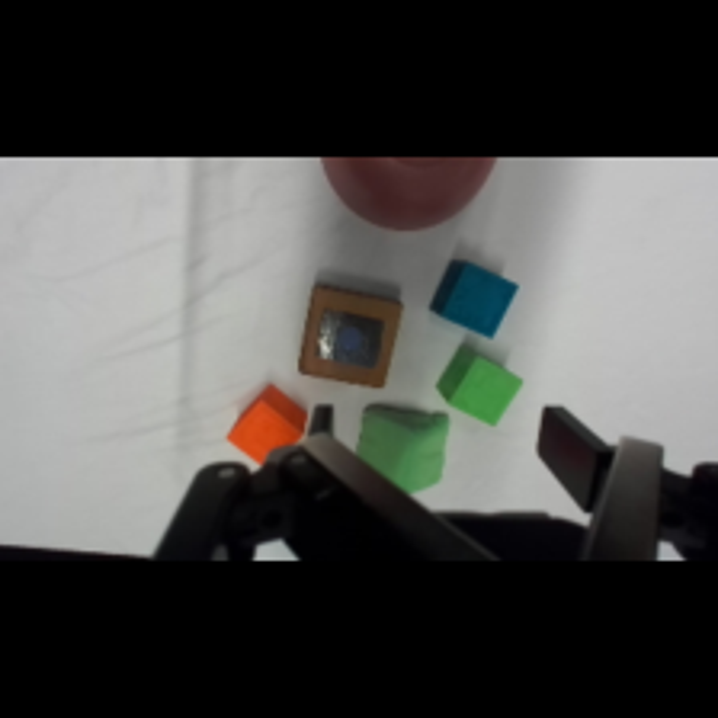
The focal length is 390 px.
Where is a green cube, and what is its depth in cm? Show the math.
Location: (472, 386)
Edges: (463, 412), (492, 362)
Span in the image = sqrt((492 - 463)^2 + (412 - 362)^2) = 58 px
True span: about 5.7 cm
Distance from the camera = focal length * true span / span in the image = 390 * 5.7 / 58 = 38.3 cm
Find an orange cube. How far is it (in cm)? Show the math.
Location: (274, 421)
Edges: (250, 453), (290, 402)
Span in the image = sqrt((290 - 250)^2 + (453 - 402)^2) = 65 px
True span: about 6.3 cm
Distance from the camera = focal length * true span / span in the image = 390 * 6.3 / 65 = 37.8 cm
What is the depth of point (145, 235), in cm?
37.7
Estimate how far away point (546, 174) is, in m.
0.384
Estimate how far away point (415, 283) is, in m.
0.404
